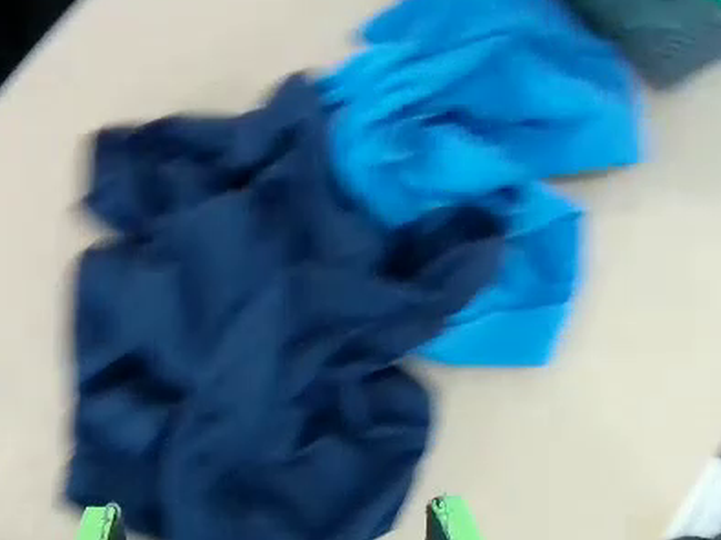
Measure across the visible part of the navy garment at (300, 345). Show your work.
Actual span: about 22.0 cm
Edges: (83, 258), (427, 397)
Span in the image = sqrt((427 - 83)^2 + (397 - 258)^2) = 371 px
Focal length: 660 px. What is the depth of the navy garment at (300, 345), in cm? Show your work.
Depth = focal length * actual span / span in the image = 660 * 22.0 / 371 = 39.1 cm
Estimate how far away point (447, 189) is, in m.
0.353
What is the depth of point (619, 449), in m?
0.437
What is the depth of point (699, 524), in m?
0.584
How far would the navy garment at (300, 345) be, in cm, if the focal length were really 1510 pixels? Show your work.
Depth = focal length * actual span / span in the image = 1510 * 22.0 / 371 = 89.5 cm
